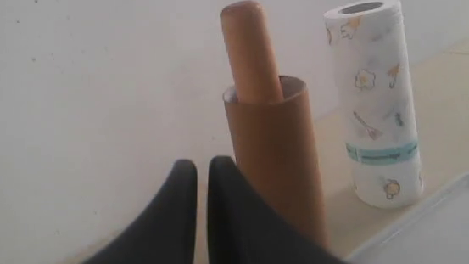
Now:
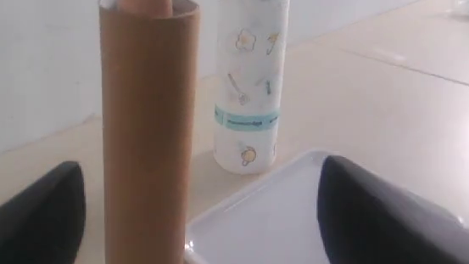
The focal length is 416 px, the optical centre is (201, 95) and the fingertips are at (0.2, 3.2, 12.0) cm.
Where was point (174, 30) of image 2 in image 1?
[286, 110]
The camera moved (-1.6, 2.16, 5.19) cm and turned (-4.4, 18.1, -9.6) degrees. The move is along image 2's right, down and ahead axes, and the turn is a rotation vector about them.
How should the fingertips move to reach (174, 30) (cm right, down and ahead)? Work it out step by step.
Same point in image 1: (286, 110)
Lens distortion: small
Without the rotation = (286, 110) rotated by (4.4, -18.1, 9.6) degrees = (153, 81)
Shift in y = 81 - 30 = 51 px
Pixels from centre = 81 - 95 = -14 px
Depth = (focal length × move down - pixels from centre × move ahead) / shift = (416 × 2.16 - (-14) × 5.19) / 51 = (898.56 - (-72.66)) / 51 = 971.22 / 51 = 19.0 cm
Right of the camera = (x - centre x) × depth / focal length = (174 - 201) × 19.0 / 416 = -1.2 cm
Down from the camera = (y - centre y) × depth / focal length = (30 - 95) × 19.0 / 416 = -3.0 cm
Offset = (right, down, depth) - fingertips = (-1.2, -3.0, 19.0) - (0.2, 3.2, 12.0) = (-1.4, -6.2, 7.0) cm
Between the fingers? no
